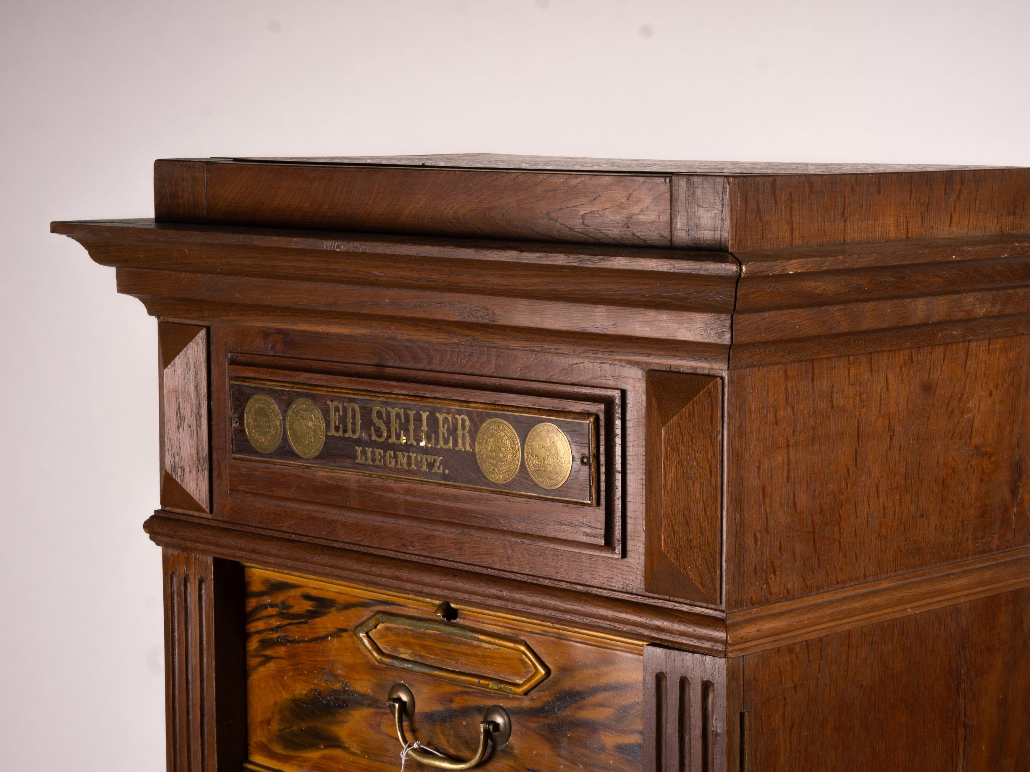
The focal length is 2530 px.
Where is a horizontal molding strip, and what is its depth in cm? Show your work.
Location: (445, 582)
Edges: (143, 527), (722, 633)
Span in pixels = √((722 − 143)² + (633 − 527)²) = 589 px
Physical span ≈ 44.9 cm
Depth = focal length × physical span ÷ span in pixels = 2530 × 44.9 ÷ 589 = 192.9 cm
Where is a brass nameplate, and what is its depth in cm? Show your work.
Location: (416, 438)
Edges: (232, 415), (595, 460)
Span in pixels = √((595 − 232)² + (460 − 415)²) = 366 px
Physical span ≈ 28.0 cm
Depth = focal length × physical span ÷ span in pixels = 2530 × 28.0 ÷ 366 = 193.6 cm
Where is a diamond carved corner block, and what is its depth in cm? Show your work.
Location: (683, 486)
Edges: (681, 373), (683, 599)
Span in pixels = √((683 − 681)² + (599 − 373)²) = 226 px
Physical span ≈ 15.9 cm
Depth = focal length × physical span ÷ span in pixels = 2530 × 15.9 ÷ 226 = 178.0 cm
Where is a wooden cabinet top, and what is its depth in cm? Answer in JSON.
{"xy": [609, 199], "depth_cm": 179.1}
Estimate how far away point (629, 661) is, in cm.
186.9
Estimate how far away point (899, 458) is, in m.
1.871
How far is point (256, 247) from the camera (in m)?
1.958
